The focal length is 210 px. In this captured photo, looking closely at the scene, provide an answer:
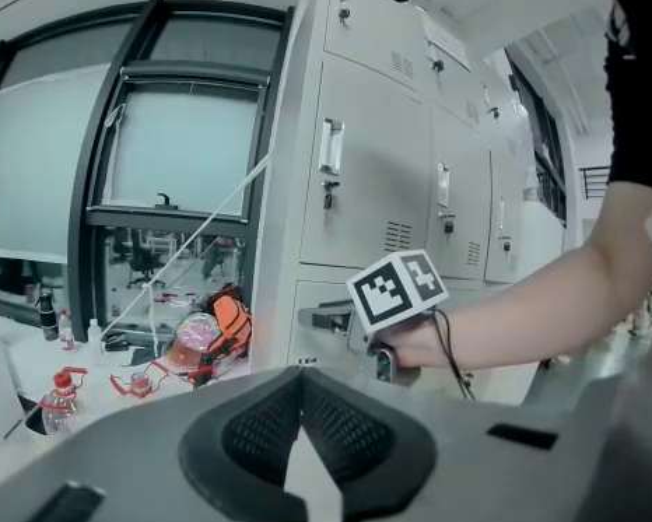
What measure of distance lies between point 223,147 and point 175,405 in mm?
1198

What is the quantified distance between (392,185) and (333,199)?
5.47 inches

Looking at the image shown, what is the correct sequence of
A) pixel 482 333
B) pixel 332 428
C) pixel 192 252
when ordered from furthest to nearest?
pixel 192 252
pixel 482 333
pixel 332 428

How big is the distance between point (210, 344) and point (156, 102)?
4.223 feet

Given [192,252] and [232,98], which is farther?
[192,252]

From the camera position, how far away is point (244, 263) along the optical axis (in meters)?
1.068

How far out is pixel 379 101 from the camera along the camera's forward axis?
1.298ft

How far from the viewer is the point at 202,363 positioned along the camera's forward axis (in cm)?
67.4

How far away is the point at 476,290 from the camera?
57.8 centimetres

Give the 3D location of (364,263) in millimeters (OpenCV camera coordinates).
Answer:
(75, 5, 411)

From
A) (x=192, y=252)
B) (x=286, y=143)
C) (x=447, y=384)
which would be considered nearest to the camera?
(x=286, y=143)

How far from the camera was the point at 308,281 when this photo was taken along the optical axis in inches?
14.63

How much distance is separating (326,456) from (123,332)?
1.346 meters

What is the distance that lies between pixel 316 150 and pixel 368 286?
0.264 m

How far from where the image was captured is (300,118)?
0.336 meters

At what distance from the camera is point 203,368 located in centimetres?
63.9

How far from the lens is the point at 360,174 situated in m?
0.389

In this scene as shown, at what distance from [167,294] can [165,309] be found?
0.115 meters

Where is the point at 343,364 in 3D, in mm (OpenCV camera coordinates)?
(40, 215, 417)

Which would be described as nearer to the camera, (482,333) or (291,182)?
(482,333)

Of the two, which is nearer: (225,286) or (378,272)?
(378,272)

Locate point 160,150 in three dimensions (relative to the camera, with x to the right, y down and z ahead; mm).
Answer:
(-837, -582, 823)

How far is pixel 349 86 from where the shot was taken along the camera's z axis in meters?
0.366
